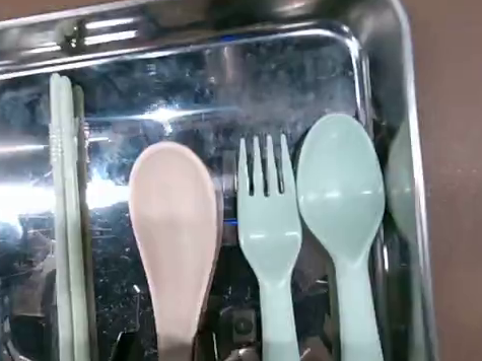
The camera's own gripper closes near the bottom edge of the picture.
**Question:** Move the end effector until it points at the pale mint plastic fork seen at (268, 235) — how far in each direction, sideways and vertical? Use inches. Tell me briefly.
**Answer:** Approximately 1.6 inches to the right and 1.7 inches up.

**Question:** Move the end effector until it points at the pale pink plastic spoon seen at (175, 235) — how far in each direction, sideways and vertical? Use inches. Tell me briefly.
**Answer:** Approximately 0.1 inches to the right and 1.8 inches up.

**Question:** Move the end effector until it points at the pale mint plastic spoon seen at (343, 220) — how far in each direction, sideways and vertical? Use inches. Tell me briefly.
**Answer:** Approximately 2.6 inches to the right and 2.0 inches up.

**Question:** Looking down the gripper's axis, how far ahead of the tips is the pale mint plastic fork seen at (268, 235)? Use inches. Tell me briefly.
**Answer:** Still 0.3 inches.

